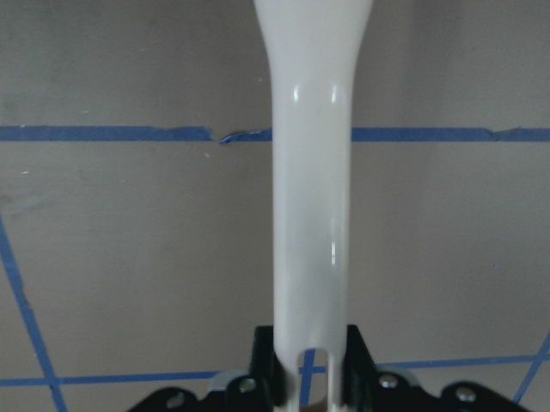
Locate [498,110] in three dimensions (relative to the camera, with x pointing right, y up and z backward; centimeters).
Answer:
(14.7, 6.3, -26.7)

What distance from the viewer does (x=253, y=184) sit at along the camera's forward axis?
281 mm

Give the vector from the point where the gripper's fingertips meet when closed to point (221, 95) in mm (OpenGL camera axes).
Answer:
(-48, 127, -88)

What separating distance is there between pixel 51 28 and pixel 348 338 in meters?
0.226

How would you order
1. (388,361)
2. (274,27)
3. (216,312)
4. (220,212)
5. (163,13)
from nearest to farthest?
(274,27) → (163,13) → (220,212) → (216,312) → (388,361)

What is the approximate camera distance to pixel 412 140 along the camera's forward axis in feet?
0.897

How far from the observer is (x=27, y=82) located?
0.770 feet

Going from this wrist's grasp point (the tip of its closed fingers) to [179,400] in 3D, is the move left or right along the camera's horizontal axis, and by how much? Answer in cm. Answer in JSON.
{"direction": "left", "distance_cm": 3.7}

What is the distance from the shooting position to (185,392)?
0.108m

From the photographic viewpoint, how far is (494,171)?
29.1 centimetres

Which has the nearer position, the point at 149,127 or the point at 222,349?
the point at 149,127

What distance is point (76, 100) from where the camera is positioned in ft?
0.795

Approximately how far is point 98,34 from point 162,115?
0.056 meters

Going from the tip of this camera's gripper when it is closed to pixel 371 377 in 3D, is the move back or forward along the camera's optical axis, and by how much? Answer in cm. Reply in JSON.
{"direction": "back", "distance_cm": 4.2}

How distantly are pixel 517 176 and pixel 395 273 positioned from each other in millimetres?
118

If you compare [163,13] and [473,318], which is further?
[473,318]

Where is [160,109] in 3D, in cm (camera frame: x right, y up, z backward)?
(-7.5, 5.9, -24.9)

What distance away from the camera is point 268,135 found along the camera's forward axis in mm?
264

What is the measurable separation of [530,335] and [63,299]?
1.402 ft

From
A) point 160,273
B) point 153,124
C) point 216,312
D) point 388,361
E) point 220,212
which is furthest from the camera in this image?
point 388,361

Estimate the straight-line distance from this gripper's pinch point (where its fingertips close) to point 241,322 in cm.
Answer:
19.8

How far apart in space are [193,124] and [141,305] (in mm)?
165

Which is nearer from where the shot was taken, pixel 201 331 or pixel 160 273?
pixel 160 273

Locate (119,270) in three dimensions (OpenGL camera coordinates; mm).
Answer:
(-126, -53, -309)

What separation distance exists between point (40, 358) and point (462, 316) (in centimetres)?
38.2

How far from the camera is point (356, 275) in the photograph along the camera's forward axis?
0.331m

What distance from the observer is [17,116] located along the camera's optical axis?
0.244 meters
